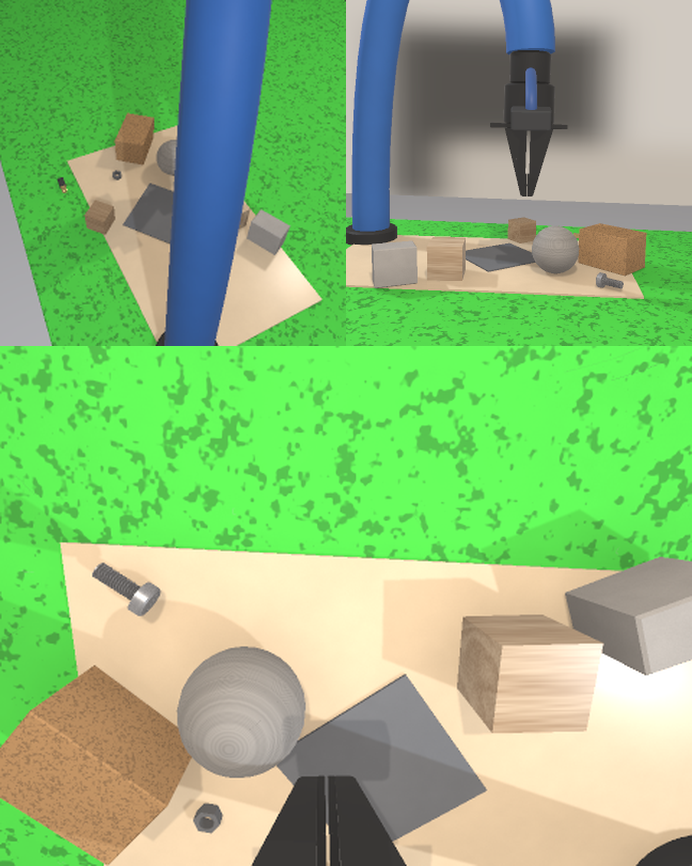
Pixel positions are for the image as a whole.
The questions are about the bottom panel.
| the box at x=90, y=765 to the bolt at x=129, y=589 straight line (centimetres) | 9.1 |
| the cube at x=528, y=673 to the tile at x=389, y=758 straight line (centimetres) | 10.8 |
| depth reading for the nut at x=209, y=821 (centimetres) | 24.3 |
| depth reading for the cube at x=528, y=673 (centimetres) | 18.0 |
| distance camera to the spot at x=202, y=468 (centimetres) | 18.8 |
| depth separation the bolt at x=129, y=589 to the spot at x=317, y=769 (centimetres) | 5.3 |
